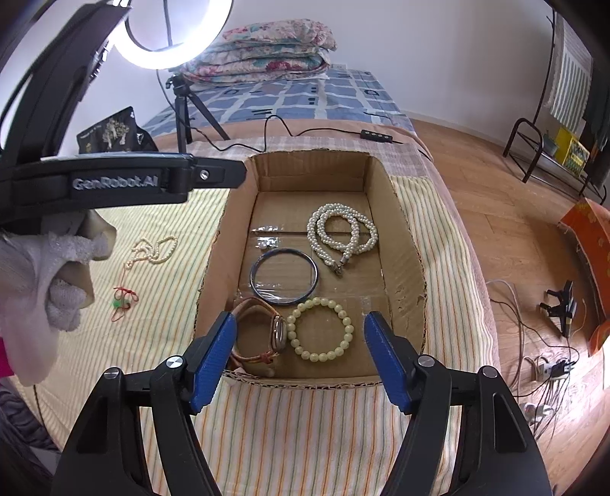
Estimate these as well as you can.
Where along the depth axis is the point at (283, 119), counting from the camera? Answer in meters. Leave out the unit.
0.503

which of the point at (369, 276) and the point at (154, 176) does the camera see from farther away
point at (369, 276)

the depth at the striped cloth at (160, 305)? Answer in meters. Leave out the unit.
0.229

